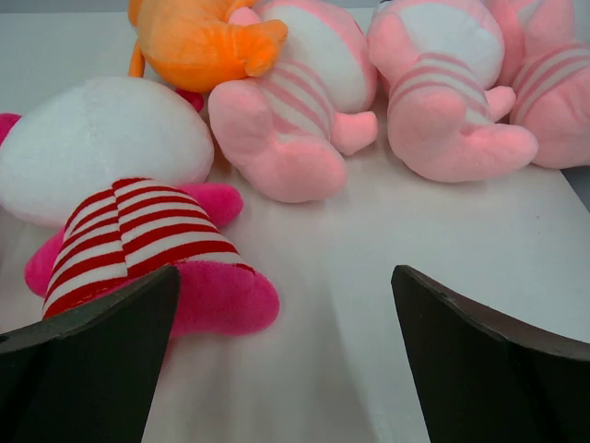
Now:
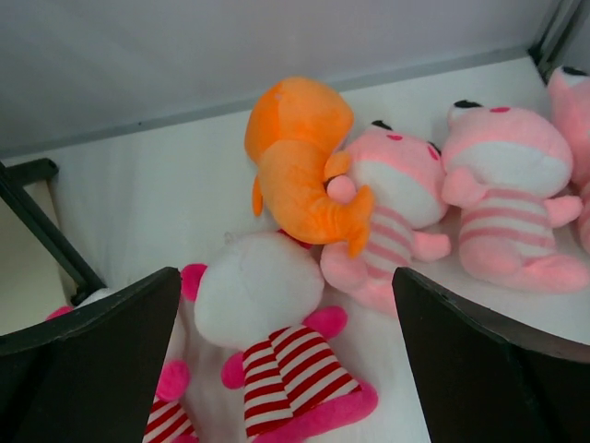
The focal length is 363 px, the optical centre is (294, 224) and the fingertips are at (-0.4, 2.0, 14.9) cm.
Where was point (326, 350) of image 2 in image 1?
[202, 214]
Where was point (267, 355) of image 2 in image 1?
[105, 206]
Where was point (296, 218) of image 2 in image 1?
[179, 36]
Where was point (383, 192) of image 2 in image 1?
[297, 43]
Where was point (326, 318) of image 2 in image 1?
[211, 194]
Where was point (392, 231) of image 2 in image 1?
[308, 86]
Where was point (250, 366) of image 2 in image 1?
[74, 228]
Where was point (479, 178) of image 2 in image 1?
[412, 38]
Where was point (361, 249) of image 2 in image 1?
[265, 66]
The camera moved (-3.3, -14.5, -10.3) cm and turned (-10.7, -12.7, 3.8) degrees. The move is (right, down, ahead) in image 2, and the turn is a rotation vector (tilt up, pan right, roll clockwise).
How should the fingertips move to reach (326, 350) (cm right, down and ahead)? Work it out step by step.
Same point in image 1: (202, 214)
Lens distortion: small
Without the rotation = (202, 214) rotated by (10.7, 12.7, -3.8) degrees = (281, 150)
Parallax in y = 150 - 350 = -200 px
Pixels from centre = 150 - 224 = -74 px
Depth = (focal length × move down - pixels from centre × move ahead) / parallax = (363 × (-14.5) - (-74) × (-10.3)) / (-200) = (-5263.5 - 762.2) / (-200) = -6025.7 / (-200) = 30.1 cm
Right of the camera = (x - centre x) × depth / focal length = (326 - 294) × 30.1 / 363 = 2.7 cm
Down from the camera = (y - centre y) × depth / focal length = (350 - 224) × 30.1 / 363 = 10.4 cm
Offset = (right, down, depth) - fingertips = (2.7, 10.4, 30.1) - (-0.4, 2.0, 14.9) = (3.1, 8.4, 15.2) cm
Would closing now pinch that exact spot? no
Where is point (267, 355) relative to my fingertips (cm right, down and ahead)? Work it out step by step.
Same point in image 1: (105, 206)
Lens distortion: small
Without the rotation = (105, 206) rotated by (10.7, 12.7, -3.8) degrees = (192, 150)
Parallax in y = 150 - 355 = -205 px
Pixels from centre = 150 - 224 = -74 px
Depth = (focal length × move down - pixels from centre × move ahead) / parallax = (363 × (-14.5) - (-74) × (-10.3)) / (-205) = (-5263.5 - 762.2) / (-205) = -6025.7 / (-205) = 29.4 cm
Right of the camera = (x - centre x) × depth / focal length = (267 - 294) × 29.4 / 363 = -2.2 cm
Down from the camera = (y - centre y) × depth / focal length = (355 - 224) × 29.4 / 363 = 10.6 cm
Offset = (right, down, depth) - fingertips = (-2.2, 10.6, 29.4) - (-0.4, 2.0, 14.9) = (-1.8, 8.6, 14.5) cm
Would closing now pinch that exact spot? no
